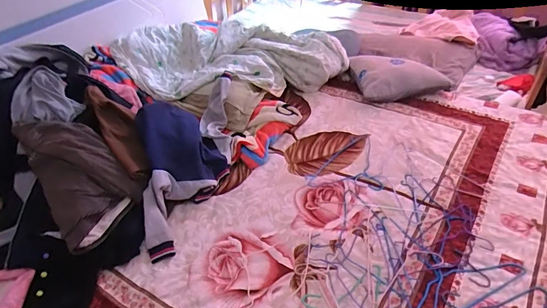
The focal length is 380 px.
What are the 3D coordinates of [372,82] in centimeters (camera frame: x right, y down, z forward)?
(46.9, -33.8, 178.6)

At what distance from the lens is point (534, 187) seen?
134.5 cm

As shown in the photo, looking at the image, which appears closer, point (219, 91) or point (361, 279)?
point (361, 279)

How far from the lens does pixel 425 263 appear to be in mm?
1120

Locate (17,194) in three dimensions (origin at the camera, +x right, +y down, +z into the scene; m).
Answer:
(-0.819, 0.129, 1.203)

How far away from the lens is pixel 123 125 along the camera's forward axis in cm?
133.7

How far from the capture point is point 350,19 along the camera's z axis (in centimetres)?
261.3

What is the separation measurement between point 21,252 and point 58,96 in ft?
1.73

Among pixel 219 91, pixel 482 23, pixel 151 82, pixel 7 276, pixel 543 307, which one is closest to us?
pixel 543 307

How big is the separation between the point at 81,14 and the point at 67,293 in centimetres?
130.1

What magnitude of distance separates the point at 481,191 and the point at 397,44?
106.7 centimetres

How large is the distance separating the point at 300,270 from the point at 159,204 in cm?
50.3

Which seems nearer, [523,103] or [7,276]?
[7,276]

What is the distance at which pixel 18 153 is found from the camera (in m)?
1.24

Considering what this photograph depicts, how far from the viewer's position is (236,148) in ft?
4.85

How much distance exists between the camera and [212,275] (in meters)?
1.11

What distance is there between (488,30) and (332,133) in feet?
4.33

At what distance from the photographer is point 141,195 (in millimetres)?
1237

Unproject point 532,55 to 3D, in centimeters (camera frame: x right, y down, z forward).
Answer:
(141.6, -53.9, 207.1)

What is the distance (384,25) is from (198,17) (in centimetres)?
121.8

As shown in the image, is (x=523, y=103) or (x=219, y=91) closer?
(x=219, y=91)

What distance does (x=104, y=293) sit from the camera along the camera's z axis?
1.08 m

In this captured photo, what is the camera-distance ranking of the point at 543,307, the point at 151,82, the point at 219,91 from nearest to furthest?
the point at 543,307 → the point at 219,91 → the point at 151,82
